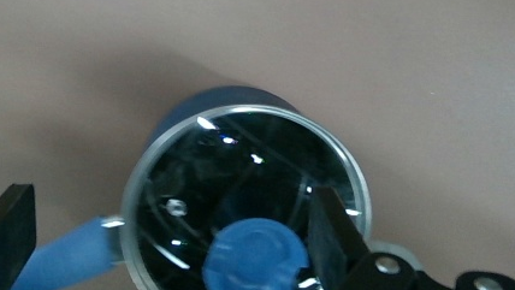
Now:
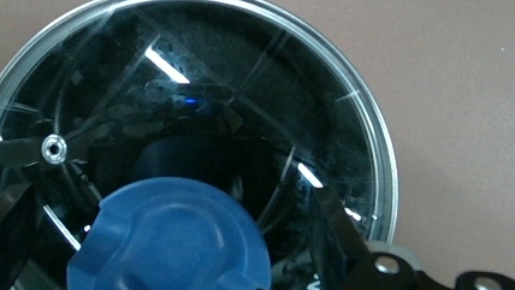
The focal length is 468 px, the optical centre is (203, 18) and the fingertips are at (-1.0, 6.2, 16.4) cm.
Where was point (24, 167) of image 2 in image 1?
[155, 219]
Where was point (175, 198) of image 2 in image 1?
[253, 228]
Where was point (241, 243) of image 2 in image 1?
[289, 245]
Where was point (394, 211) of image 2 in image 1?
[367, 207]
